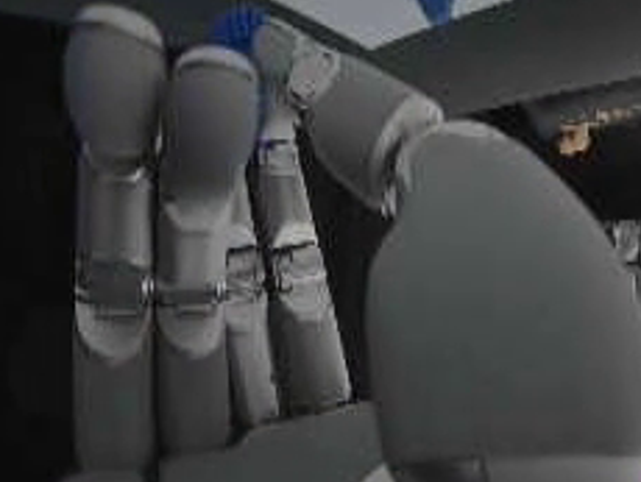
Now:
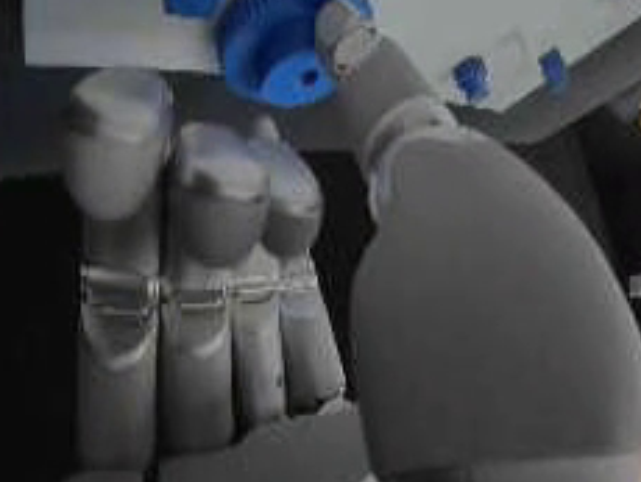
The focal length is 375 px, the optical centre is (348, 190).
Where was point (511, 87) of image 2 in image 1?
[374, 9]
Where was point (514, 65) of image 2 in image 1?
out of view
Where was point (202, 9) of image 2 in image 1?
moved
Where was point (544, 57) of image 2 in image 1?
out of view
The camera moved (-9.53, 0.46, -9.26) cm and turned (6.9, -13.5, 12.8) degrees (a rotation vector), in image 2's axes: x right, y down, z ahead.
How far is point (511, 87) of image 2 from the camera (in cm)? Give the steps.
Match in image 1: (374, 9)
Lens distortion: too large to triangulate
Depth ≈ 31.1 cm
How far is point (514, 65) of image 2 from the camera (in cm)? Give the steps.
Match in image 1: out of view, so can't triangulate
Depth ≈ 26.4 cm
